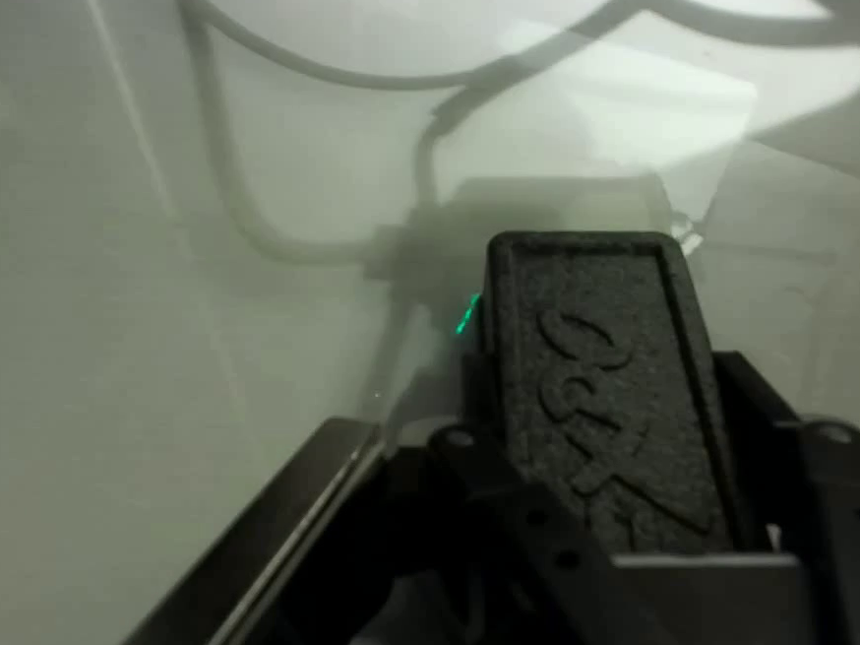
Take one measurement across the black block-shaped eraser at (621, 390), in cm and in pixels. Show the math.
Actual span ≈ 4.9 cm
Edge pixels: (494, 421), (714, 369)
Span in the image = √((714 − 494)² + (421 − 369)²) = 226 px
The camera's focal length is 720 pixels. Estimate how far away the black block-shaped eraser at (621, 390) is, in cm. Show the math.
Depth = focal length × actual span ÷ span in the image = 720 × 4.9 ÷ 226 = 15.6 cm
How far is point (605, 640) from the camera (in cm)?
7.2
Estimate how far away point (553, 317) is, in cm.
16.2
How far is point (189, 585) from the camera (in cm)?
8.8
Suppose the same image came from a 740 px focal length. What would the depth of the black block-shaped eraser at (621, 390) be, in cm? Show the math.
Depth = focal length × actual span ÷ span in the image = 740 × 4.9 ÷ 226 = 16.0 cm
